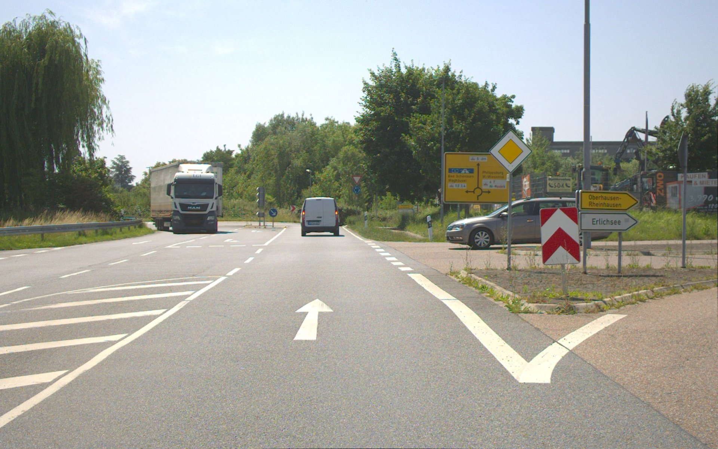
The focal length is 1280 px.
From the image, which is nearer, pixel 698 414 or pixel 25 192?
pixel 698 414

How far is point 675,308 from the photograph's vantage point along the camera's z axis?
17.5 m

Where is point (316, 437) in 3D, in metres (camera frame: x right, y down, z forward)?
(-0.26, 1.42, 8.41)

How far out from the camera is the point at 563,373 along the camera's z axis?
11.3 meters

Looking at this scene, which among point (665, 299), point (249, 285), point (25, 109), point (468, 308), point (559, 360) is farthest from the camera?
point (25, 109)

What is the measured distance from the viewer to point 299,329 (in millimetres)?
15220

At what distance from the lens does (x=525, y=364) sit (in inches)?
470

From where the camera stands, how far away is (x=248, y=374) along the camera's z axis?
11367 millimetres

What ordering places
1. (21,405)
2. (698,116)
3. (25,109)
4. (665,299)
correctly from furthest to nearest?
(25,109) → (698,116) → (665,299) → (21,405)

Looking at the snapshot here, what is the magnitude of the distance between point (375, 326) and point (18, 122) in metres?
65.4

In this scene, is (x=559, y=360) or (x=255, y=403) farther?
(x=559, y=360)

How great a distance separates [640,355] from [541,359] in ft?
3.22

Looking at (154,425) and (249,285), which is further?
(249,285)

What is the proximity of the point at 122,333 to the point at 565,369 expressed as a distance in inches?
227

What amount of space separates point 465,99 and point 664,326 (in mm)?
55971

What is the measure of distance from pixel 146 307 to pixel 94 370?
6.54 metres

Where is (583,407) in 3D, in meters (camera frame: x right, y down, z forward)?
(1.69, 1.39, 9.56)

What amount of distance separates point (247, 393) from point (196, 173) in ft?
203

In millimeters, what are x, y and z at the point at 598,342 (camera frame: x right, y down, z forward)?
(2580, 1293, 13638)

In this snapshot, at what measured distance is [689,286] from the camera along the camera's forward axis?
67.2 ft

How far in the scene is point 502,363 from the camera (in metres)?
12.0

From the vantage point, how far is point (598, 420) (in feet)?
29.8

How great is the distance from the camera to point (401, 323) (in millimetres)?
15686
